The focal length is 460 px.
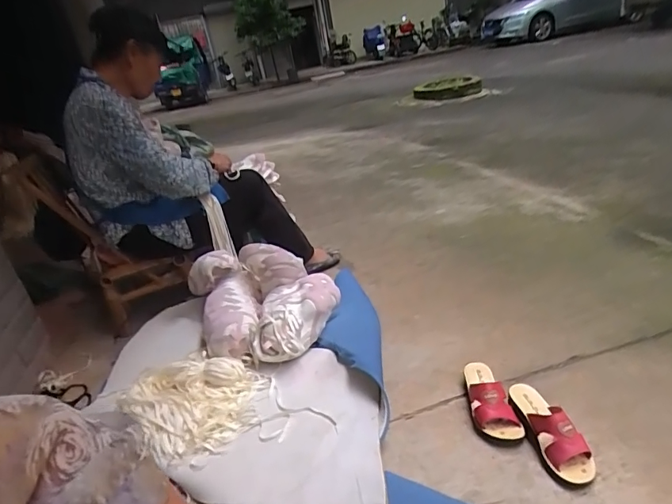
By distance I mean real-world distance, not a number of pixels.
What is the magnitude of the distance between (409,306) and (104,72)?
44.08 inches

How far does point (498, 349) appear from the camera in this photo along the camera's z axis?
117.1cm

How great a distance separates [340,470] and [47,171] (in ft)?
3.57

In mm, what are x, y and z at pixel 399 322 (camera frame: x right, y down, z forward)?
(183, 206, 1336)

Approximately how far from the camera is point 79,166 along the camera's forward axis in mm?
1240

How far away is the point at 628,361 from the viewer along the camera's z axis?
3.588 ft

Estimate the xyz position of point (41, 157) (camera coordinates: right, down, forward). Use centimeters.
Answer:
(-83.4, -26.8, 130.5)

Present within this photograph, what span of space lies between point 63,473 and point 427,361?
1.02 metres

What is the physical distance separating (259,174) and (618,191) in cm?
153.6

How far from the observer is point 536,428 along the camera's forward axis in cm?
88.0

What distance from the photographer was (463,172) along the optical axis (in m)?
2.44

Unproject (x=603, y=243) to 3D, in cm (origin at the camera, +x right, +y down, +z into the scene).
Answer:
(93.1, -2.9, 160.4)

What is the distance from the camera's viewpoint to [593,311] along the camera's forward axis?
128.7cm

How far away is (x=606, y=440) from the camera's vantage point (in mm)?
896

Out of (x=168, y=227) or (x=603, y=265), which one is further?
(x=603, y=265)

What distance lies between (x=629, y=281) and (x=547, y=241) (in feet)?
1.03

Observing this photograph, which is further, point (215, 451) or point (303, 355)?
point (303, 355)

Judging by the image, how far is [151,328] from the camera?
140.3 centimetres

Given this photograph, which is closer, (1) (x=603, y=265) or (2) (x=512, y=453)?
(2) (x=512, y=453)

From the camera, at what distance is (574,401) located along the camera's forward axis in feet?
3.30

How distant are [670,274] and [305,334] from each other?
111.8cm

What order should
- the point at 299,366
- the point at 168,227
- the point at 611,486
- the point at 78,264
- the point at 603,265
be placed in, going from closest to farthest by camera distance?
the point at 611,486
the point at 299,366
the point at 168,227
the point at 603,265
the point at 78,264

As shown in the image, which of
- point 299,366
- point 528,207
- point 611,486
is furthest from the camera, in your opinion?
point 528,207
